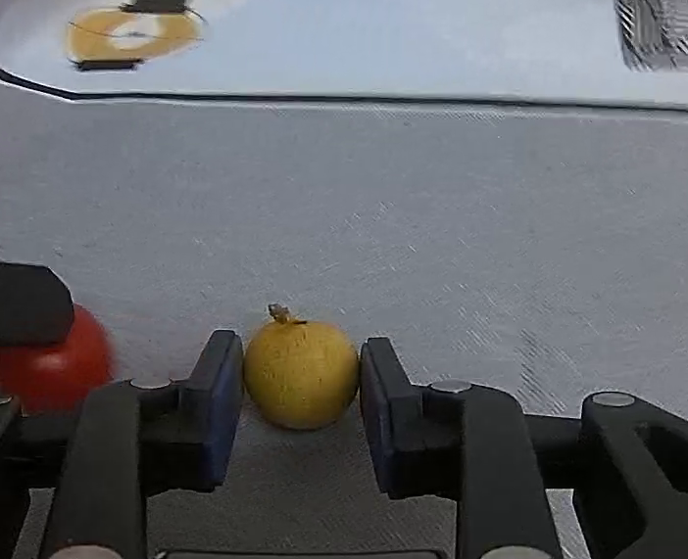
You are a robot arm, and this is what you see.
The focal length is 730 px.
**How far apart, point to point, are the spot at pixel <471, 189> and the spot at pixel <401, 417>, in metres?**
0.138 metres.

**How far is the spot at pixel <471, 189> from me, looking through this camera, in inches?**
9.1 inches.

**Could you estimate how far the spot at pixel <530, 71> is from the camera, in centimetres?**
26.6 centimetres.

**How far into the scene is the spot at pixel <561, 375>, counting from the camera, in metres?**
0.187 metres.

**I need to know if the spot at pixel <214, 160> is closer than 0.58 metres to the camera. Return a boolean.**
True

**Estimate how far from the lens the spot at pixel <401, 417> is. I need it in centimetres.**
10.5 centimetres.

